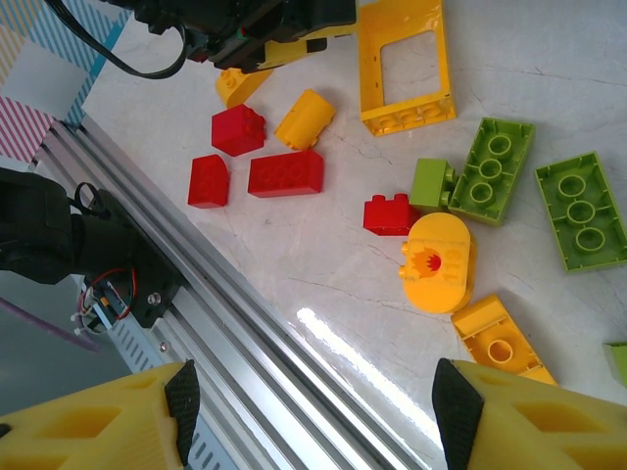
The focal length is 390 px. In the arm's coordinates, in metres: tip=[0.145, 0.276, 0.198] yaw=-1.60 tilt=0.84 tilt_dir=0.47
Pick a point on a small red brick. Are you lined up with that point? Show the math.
Small red brick: at (390, 213)
Where the gripper would land if lowered vertically: (450, 351)
Error right in the image ≈ -0.025 m
Error up in the image ≈ 0.090 m
Image right, in the arm's axes = (cos(yaw), sin(yaw)) = (cos(-1.60), sin(-1.60)) = (-0.029, -1.000)
Image up, in the arm's axes = (-sin(yaw), cos(yaw)) = (1.000, -0.029)
Move = error right × image right + error up × image up = -0.025 × (-0.029, -1.000) + 0.090 × (1.000, -0.029) = (0.091, 0.022) m
Goal = tip + move = (0.145, 0.276) + (0.091, 0.022) = (0.236, 0.298) m
Length of the move = √(0.091² + 0.022²) = 0.094 m
Lined up (within 0.02 m)? 0.094 ≥ 0.02, so no
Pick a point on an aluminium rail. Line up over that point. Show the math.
Aluminium rail: at (245, 323)
Where the gripper would land if lowered vertically: (450, 351)
Error right in the image ≈ -0.174 m
Error up in the image ≈ 0.023 m
Image right, in the arm's axes = (cos(yaw), sin(yaw)) = (cos(-1.60), sin(-1.60)) = (-0.029, -1.000)
Image up, in the arm's axes = (-sin(yaw), cos(yaw)) = (1.000, -0.029)
Move = error right × image right + error up × image up = -0.174 × (-0.029, -1.000) + 0.023 × (1.000, -0.029) = (0.028, 0.173) m
Goal = tip + move = (0.145, 0.276) + (0.028, 0.173) = (0.173, 0.449) m
Length of the move = √(0.028² + 0.173²) = 0.175 m
Lined up before the move (within 0.02 m)? 0.175 ≥ 0.02, so no
